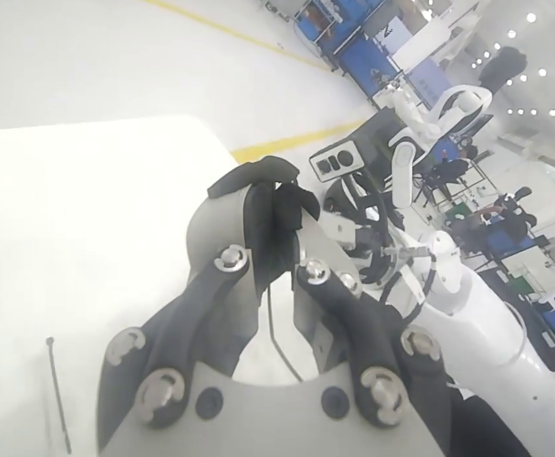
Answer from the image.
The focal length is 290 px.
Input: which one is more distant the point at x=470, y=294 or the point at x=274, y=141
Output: point at x=274, y=141
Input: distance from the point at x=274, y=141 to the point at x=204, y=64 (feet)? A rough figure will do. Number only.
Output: 3
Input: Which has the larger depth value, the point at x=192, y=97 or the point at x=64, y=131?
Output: point at x=192, y=97
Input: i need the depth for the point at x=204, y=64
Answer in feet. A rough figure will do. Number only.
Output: 7
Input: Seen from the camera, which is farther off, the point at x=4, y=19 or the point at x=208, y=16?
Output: point at x=208, y=16
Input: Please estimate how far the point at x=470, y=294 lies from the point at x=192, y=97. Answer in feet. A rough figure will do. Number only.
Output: 6
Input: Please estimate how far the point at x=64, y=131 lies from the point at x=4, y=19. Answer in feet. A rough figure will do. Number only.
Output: 5
